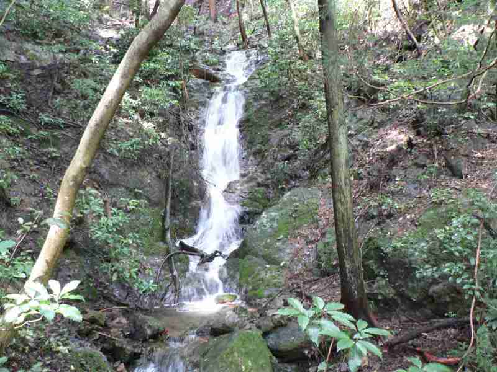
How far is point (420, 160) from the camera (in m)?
6.777
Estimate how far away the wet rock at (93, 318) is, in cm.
478.1
